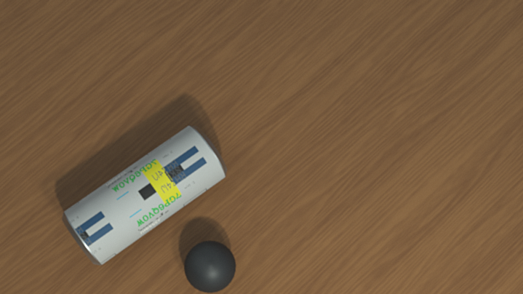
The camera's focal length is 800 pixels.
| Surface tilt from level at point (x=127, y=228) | 44 deg |
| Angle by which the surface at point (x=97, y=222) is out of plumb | 87 deg |
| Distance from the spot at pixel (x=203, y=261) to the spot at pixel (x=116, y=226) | 7 centimeters |
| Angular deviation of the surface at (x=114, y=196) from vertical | 72 deg |
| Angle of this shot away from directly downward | 15 deg |
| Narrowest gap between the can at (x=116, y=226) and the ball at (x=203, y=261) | 3 centimeters |
